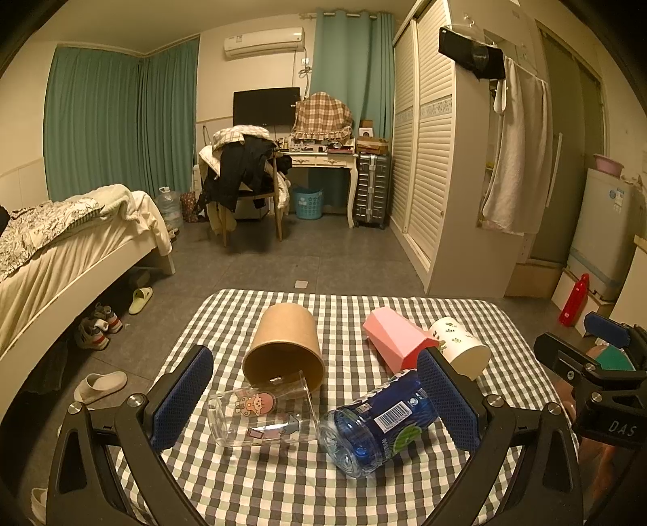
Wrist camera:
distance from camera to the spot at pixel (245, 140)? 1383 millimetres
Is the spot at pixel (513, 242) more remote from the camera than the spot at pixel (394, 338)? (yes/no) yes
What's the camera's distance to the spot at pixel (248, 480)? 169 millimetres
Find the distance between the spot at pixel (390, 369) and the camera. 300 millimetres
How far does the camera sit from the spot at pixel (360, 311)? 411 millimetres
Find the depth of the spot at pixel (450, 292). 1345 millimetres
